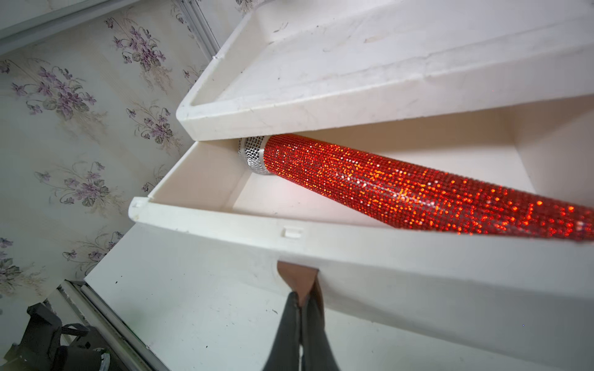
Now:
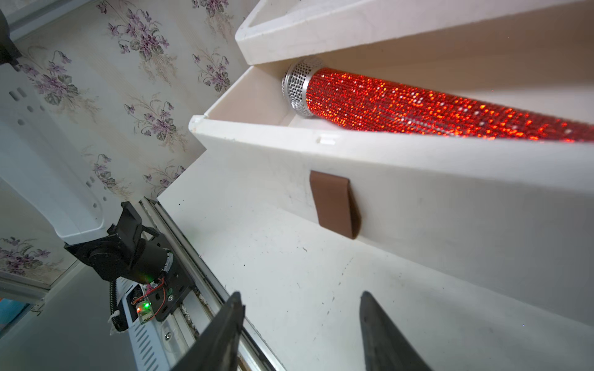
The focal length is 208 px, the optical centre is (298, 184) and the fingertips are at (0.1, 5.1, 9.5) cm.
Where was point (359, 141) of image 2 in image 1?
[325, 234]
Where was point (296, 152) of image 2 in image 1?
[262, 248]
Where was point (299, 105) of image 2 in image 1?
[256, 163]
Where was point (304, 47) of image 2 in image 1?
[251, 129]
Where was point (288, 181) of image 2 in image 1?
[253, 265]
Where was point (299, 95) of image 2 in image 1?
[256, 153]
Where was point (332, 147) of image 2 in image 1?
[299, 242]
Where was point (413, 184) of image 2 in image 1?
[383, 276]
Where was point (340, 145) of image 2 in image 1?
[306, 239]
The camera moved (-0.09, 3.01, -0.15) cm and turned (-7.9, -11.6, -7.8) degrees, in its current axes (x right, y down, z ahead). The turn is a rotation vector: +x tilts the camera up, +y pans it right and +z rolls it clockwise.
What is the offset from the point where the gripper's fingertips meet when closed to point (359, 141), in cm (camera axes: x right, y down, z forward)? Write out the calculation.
Match in image 1: (325, 234)
Lens distortion: small, but non-square pixels can throw off triangulation
Depth ≈ 8.6 cm
Right of the camera = (x - centre x) × depth / focal length = (359 - 298) × 8.6 / 208 = 2.5 cm
Down from the camera = (y - centre y) × depth / focal length = (141 - 184) × 8.6 / 208 = -1.8 cm
Offset = (right, down, depth) - fingertips = (2.5, -1.8, 8.6) - (0.1, 5.1, 9.5) = (2.4, -6.9, -0.9) cm
Would closing now pinch that exact spot? no
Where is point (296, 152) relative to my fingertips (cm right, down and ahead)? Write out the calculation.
Match in image 1: (262, 248)
Lens distortion: small, but non-square pixels can throw off triangulation
Depth ≈ 10.2 cm
Right of the camera ≈ -0.1 cm
Down from the camera ≈ -1.4 cm
Offset = (right, down, depth) - fingertips = (-0.1, -1.4, 10.2) - (0.1, 5.1, 9.5) = (-0.2, -6.5, 0.7) cm
Would closing now pinch that exact spot? no
